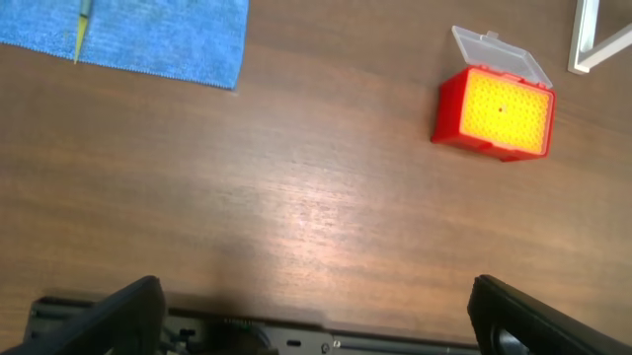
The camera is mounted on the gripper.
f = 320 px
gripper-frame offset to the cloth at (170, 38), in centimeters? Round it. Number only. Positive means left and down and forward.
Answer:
18, -5, 31
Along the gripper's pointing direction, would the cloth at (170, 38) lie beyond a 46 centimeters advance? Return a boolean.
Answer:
false
